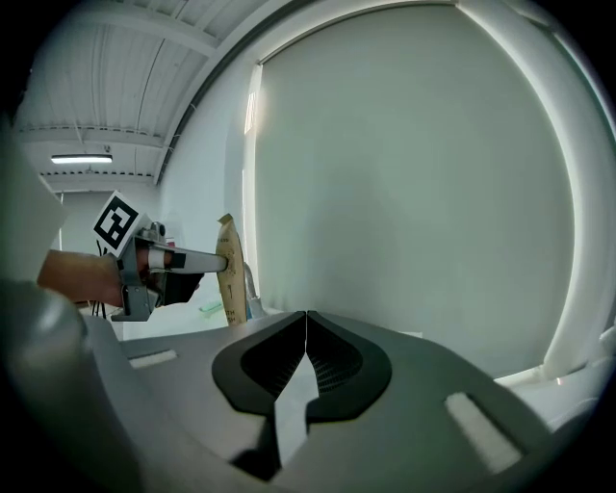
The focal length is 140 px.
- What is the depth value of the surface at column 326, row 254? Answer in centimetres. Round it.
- 53 cm.
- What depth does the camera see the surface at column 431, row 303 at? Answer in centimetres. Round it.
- 36 cm.
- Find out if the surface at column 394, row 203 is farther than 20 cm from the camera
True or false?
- True.
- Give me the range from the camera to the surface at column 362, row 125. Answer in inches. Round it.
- 17 in.
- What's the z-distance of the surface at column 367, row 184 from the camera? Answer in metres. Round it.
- 0.44 m.
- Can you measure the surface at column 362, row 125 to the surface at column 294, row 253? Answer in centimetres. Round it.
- 56 cm.
